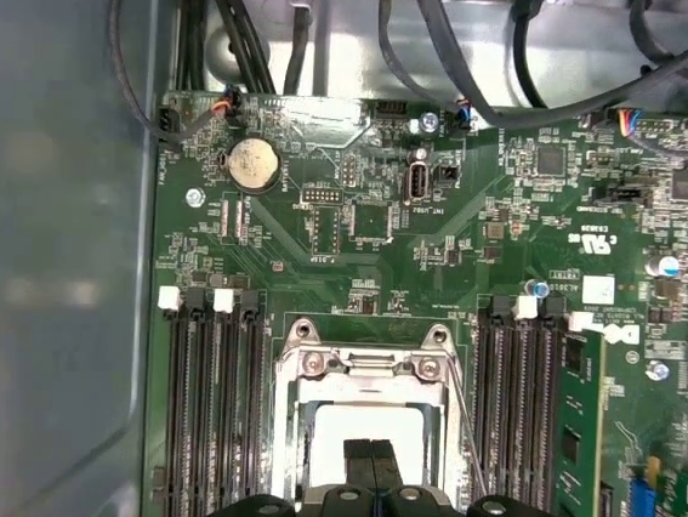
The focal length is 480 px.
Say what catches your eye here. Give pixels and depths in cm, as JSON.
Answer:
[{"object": "cpu", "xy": [327, 443], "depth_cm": 18.8}, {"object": "motherboard socket", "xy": [368, 357], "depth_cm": 19.1}]

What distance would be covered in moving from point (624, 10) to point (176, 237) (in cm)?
22.2

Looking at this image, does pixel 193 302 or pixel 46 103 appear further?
pixel 193 302

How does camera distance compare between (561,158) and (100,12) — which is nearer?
(100,12)

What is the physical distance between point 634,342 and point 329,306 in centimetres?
12.8

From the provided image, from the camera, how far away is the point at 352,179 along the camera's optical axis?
198 mm

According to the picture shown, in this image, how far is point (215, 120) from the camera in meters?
0.197

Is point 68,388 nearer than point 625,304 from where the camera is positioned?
Yes

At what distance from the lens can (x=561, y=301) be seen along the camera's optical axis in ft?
0.594

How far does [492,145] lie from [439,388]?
10.2 centimetres

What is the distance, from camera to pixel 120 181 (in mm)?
170

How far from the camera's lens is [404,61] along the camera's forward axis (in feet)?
0.698

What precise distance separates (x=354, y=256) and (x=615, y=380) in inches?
4.75

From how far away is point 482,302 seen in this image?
198 millimetres

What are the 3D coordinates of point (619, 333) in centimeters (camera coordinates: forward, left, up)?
(20.0, -11.5, -3.1)

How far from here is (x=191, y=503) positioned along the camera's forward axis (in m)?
0.191

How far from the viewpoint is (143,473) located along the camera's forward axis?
19.2 cm

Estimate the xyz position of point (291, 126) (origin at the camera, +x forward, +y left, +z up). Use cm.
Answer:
(19.8, 2.1, 5.4)
